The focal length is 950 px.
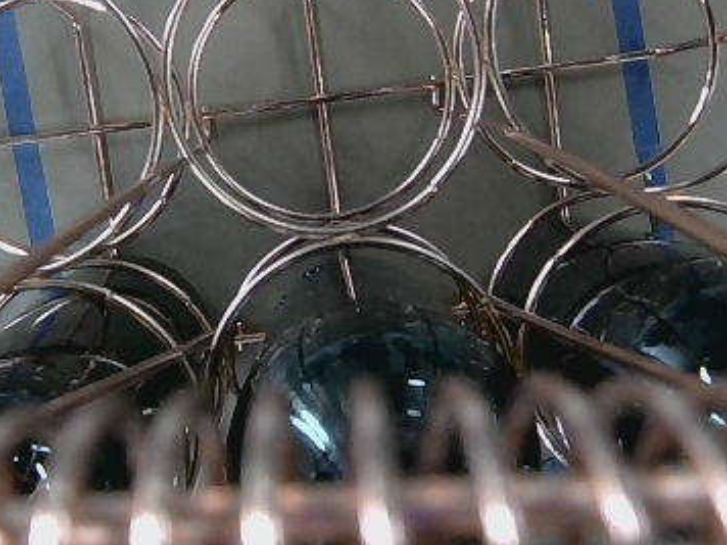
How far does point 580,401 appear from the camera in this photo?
116 mm

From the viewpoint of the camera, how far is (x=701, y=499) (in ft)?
0.32

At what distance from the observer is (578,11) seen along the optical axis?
1.193 feet

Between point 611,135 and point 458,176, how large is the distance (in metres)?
0.06

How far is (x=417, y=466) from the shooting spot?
166mm

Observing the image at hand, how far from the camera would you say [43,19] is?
355 mm

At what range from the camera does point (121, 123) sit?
35.9cm

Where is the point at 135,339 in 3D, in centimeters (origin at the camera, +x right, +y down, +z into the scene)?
(-6.0, 1.8, 24.9)

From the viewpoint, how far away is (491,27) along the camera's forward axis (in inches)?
13.78

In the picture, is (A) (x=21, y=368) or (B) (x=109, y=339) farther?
(B) (x=109, y=339)

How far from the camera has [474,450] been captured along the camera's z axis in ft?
0.39

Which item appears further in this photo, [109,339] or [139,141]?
[139,141]

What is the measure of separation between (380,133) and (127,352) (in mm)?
159

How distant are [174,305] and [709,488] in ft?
0.87

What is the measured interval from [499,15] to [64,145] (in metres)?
0.17

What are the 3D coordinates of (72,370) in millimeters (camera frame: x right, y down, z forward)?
(-68, 23, 220)

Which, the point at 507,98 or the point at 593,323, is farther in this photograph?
the point at 507,98

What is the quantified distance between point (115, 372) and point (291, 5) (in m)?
0.18

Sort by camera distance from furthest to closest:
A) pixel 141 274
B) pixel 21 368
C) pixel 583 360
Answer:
pixel 141 274 > pixel 583 360 > pixel 21 368

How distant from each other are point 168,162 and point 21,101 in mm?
62

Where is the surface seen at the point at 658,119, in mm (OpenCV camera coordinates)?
(114, -59, 370)

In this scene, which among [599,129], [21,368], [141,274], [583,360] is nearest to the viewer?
[21,368]

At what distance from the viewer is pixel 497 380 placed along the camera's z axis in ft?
0.70
